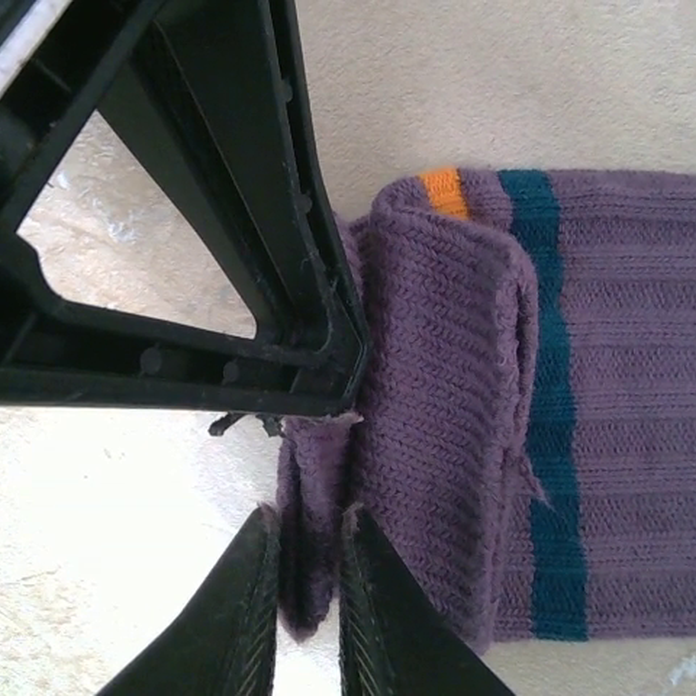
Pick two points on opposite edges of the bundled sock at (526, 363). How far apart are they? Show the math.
Physical span: about 9.6 cm
Opposite edges: (526, 171), (526, 637)
Span in the image = 637 - 171 = 466 px
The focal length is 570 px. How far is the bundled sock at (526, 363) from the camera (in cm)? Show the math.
Depth = focal length * physical span / span in the image = 570 * 9.6 / 466 = 11.7 cm
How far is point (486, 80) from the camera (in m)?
0.130
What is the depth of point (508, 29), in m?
0.130
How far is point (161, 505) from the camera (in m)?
0.130
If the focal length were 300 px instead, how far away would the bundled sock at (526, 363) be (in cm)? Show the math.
Depth = focal length * physical span / span in the image = 300 * 9.6 / 466 = 6.2 cm
